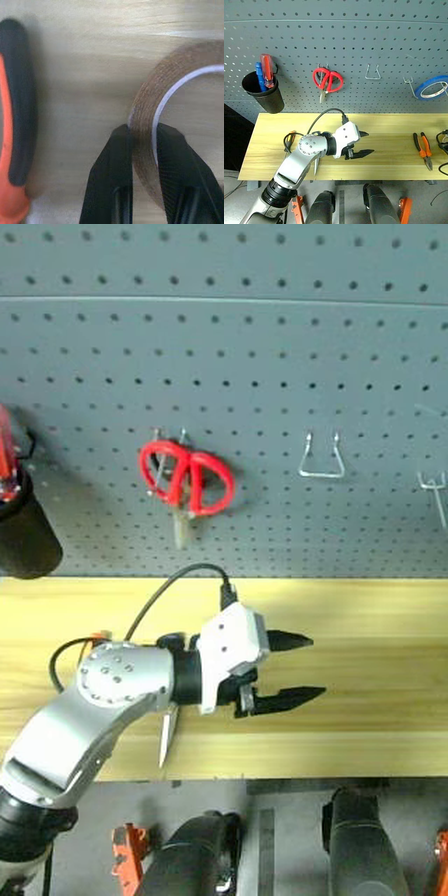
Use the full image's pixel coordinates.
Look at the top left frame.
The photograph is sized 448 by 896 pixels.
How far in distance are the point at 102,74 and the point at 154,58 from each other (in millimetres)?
30

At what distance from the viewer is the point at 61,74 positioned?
0.103 meters

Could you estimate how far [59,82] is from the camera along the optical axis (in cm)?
10.3

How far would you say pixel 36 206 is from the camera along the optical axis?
110 millimetres

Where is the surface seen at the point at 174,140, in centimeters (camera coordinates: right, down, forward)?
(2.6, 1.2, 7.6)

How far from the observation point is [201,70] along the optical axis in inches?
3.66

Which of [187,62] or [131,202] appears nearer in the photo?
[131,202]

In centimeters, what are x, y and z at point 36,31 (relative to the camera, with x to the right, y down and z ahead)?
(-4.1, -4.3, 10.1)

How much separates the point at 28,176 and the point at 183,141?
0.088 meters

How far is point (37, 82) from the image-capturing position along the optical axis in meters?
0.103

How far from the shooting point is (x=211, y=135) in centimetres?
10.3

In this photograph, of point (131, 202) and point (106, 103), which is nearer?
point (131, 202)

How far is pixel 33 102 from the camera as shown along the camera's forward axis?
10.1cm

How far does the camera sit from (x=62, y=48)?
102 mm

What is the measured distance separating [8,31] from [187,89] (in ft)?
0.321

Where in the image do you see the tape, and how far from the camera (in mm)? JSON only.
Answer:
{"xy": [200, 126], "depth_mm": 102}

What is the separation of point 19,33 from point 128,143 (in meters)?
0.079

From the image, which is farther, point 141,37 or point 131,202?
point 141,37
